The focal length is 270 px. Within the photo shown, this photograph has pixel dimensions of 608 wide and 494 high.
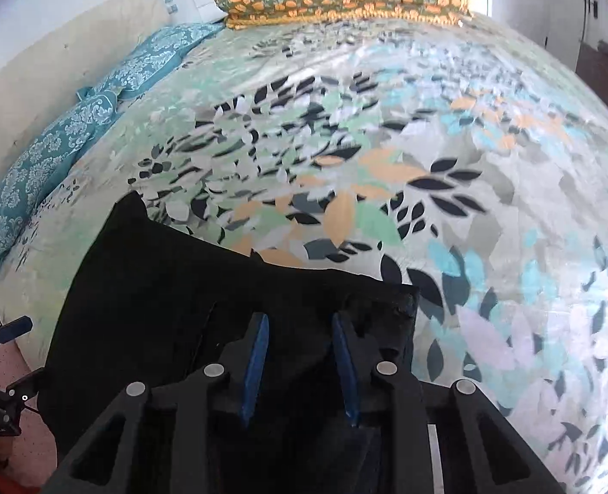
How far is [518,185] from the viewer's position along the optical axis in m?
0.202

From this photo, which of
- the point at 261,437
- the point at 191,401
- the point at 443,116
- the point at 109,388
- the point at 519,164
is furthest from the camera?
the point at 443,116

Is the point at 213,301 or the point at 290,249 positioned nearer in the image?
the point at 213,301

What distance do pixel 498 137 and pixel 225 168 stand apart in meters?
0.351

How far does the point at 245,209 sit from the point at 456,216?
0.197 meters

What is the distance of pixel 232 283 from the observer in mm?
159

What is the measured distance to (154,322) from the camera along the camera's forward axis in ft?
0.509

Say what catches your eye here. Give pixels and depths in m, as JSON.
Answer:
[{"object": "pants", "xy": [158, 300], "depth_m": 0.163}]

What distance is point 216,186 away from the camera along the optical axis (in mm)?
294

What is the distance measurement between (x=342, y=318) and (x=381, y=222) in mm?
125

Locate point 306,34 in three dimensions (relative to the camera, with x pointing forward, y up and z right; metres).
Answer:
(0.606, 0.637, 0.010)

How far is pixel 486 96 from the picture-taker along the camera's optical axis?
0.289m

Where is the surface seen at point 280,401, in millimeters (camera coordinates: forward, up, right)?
(116, -77, -11)

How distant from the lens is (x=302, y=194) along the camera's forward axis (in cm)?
25.0

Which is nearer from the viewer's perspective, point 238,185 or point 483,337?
point 483,337

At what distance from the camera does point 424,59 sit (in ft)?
1.241

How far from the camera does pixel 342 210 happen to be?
229 mm

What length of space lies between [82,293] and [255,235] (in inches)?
7.18
